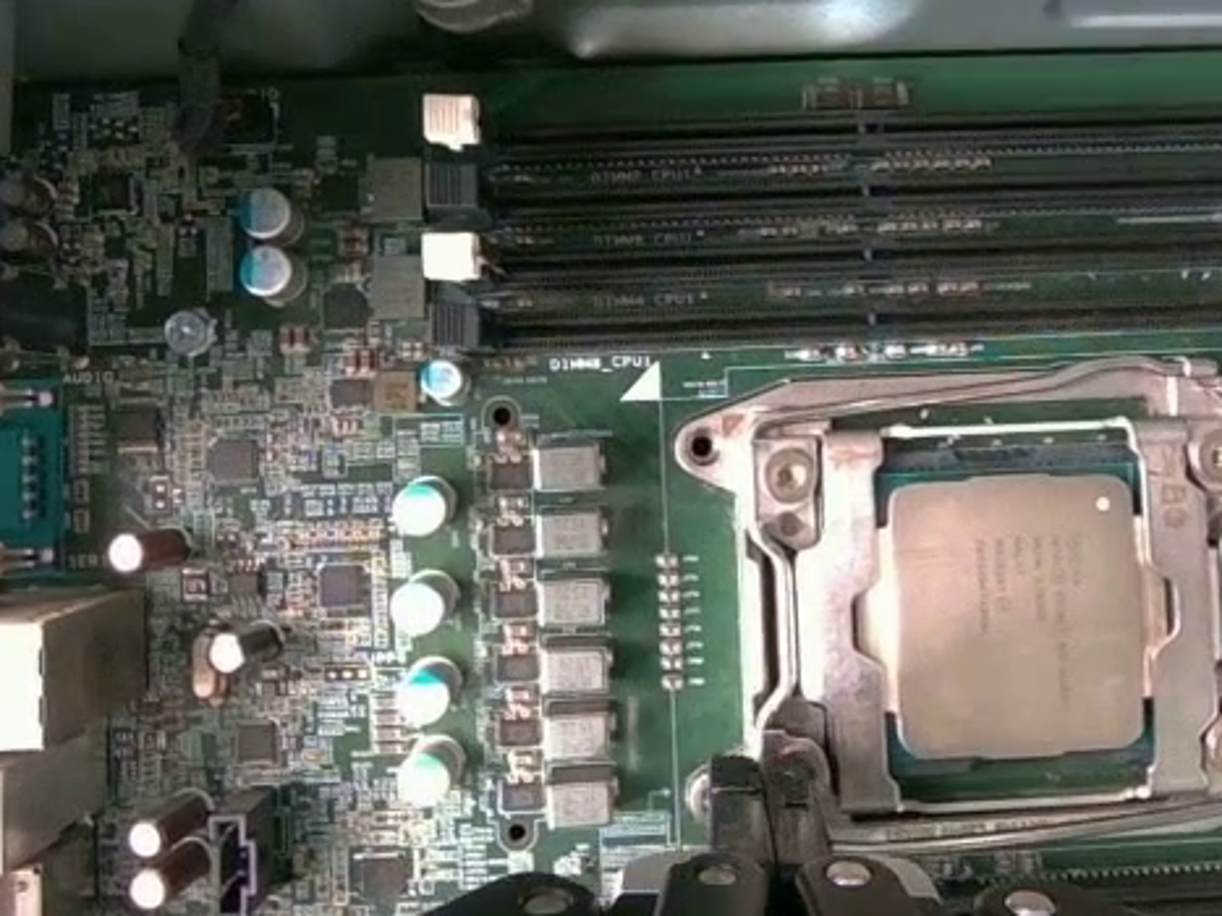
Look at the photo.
> If a crop mistakenly cut the part of the thin silvery frame cover at x=1191, y=600 out of the photo, which half was kept, right or left?
left
> Right or left: which direction should I push the socket to close its gap with the photo's centre line?
left
